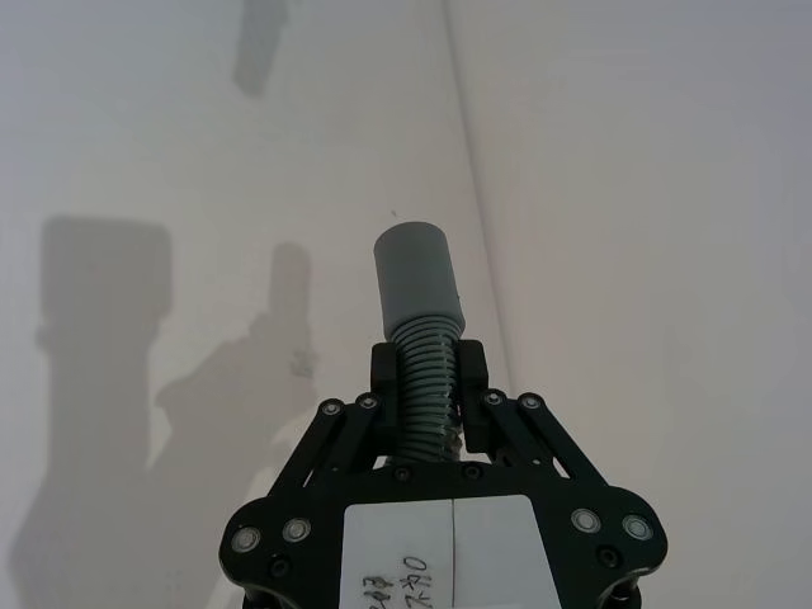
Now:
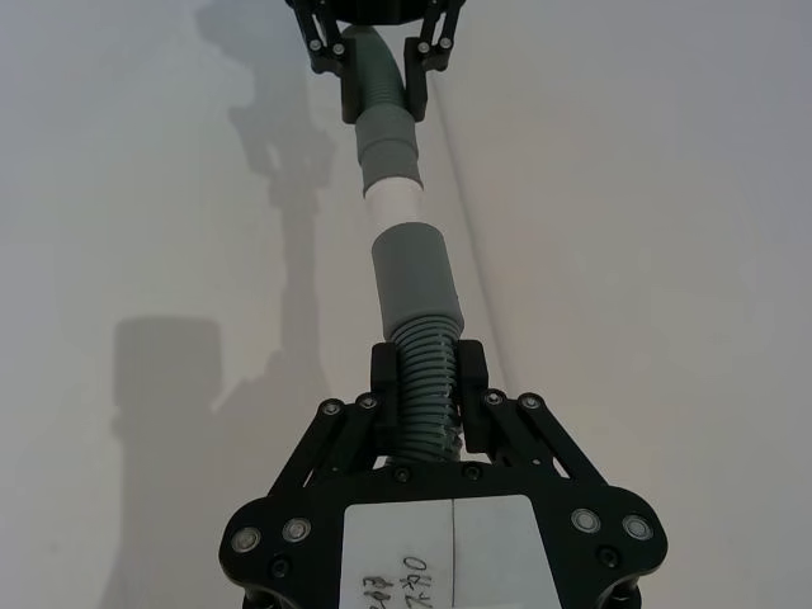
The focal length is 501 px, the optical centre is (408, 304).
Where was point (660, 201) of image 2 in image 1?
[658, 51]
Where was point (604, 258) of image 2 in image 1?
[596, 109]
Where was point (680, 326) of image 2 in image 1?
[661, 176]
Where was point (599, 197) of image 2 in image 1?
[598, 46]
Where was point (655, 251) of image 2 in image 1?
[646, 103]
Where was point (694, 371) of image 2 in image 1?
[668, 217]
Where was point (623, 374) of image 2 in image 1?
[602, 221]
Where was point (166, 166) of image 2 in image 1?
out of view
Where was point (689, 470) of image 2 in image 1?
[651, 305]
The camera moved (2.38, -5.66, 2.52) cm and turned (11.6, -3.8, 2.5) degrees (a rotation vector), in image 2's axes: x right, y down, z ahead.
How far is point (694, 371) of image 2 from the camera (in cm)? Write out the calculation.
Same point in image 1: (668, 217)
Lens distortion: small
With the camera's turn undone = (668, 217) rotated by (-11.6, 3.8, -2.5) degrees = (705, 306)
Parallax in y = 306 − 371 = -65 px
Pixels from centre = 306 − 304 = 2 px
Depth = (focal length × move down − pixels from centre × move ahead) ÷ parallax = (501 × (-5.66) − 2 × 2.52) ÷ (-65) = (-2835.66 − 5.04) ÷ (-65) = -2840.7 ÷ (-65) = 43.7 cm
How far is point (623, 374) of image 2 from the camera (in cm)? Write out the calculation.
Same point in image 1: (602, 221)
Lens distortion: small
With the camera's turn undone = (602, 221) rotated by (-11.6, 3.8, -2.5) degrees = (636, 313)
Parallax in y = 313 − 374 = -61 px
Pixels from centre = 313 − 304 = 9 px
Depth = (focal length × move down − pixels from centre × move ahead) ÷ parallax = (501 × (-5.66) − 9 × 2.52) ÷ (-61) = (-2835.66 − 22.68) ÷ (-61) = -2858.34 ÷ (-61) = 46.9 cm
